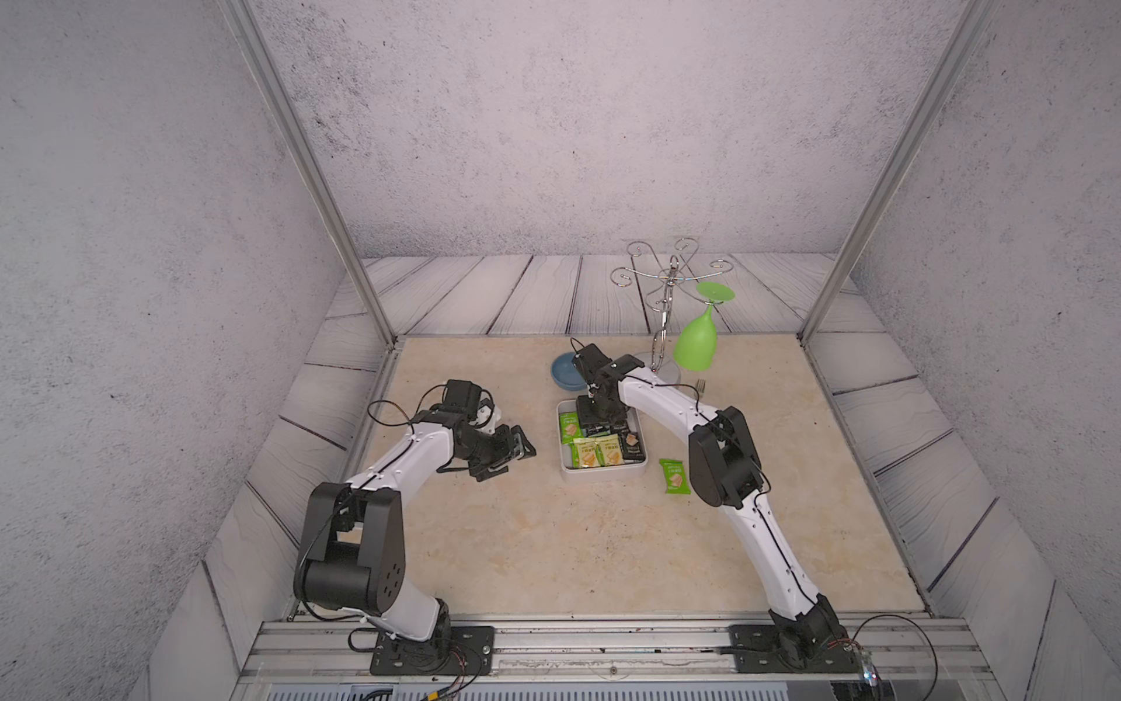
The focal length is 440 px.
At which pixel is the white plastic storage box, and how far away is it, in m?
(636, 471), 0.955 m
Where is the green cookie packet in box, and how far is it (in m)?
(570, 424), 1.012 m
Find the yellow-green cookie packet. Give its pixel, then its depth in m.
(588, 456), 0.959 m
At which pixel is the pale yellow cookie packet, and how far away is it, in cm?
(608, 448), 97.1 cm
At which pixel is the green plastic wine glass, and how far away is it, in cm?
(695, 350), 90.5 cm
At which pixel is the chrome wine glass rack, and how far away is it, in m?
(667, 277), 0.905 m
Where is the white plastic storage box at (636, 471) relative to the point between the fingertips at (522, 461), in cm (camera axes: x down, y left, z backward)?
3.4, -23.9, -6.1
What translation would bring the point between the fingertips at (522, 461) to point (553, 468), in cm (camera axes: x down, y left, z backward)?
3.2, -6.0, -7.9
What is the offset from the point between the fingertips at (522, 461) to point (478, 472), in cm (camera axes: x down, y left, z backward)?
0.2, 7.1, 8.1
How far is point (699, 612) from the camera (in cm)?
79.6
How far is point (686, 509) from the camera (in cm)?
91.6
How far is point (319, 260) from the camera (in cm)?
95.5
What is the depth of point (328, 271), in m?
0.995
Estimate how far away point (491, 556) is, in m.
0.863
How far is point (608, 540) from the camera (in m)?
0.872
